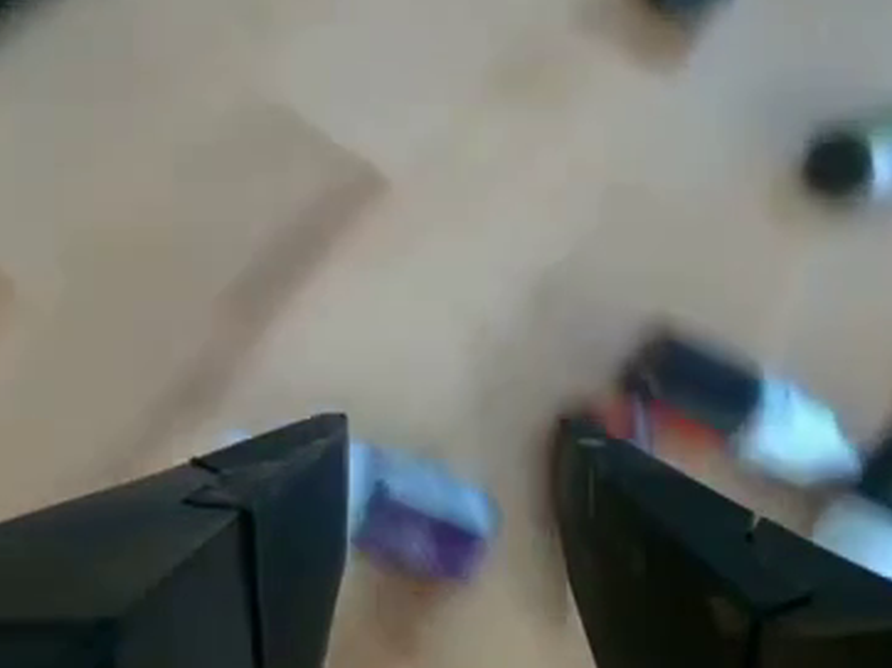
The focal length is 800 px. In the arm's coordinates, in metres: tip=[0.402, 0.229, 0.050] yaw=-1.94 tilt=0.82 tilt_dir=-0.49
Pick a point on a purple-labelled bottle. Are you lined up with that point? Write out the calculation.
Purple-labelled bottle: at (420, 521)
Where the gripper would land if lowered vertically: (417, 506)
Error right in the image ≈ 0.001 m
Error up in the image ≈ -0.002 m
Image right, in the arm's axes = (cos(yaw), sin(yaw)) = (cos(-1.94), sin(-1.94)) = (-0.361, -0.933)
Image up, in the arm's axes = (-sin(yaw), cos(yaw)) = (0.933, -0.361)
Move = error right × image right + error up × image up = 0.001 × (-0.361, -0.933) + (-0.002) × (0.933, -0.361) = (-0.002, 0.000) m
Goal = tip + move = (0.402, 0.229) + (-0.002, 0.000) = (0.400, 0.229) m
Length of the move = √((-0.002)² + 0.000²) = 0.002 m
Lined up (within 0.02 m)? 0.002 < 0.02, so yes
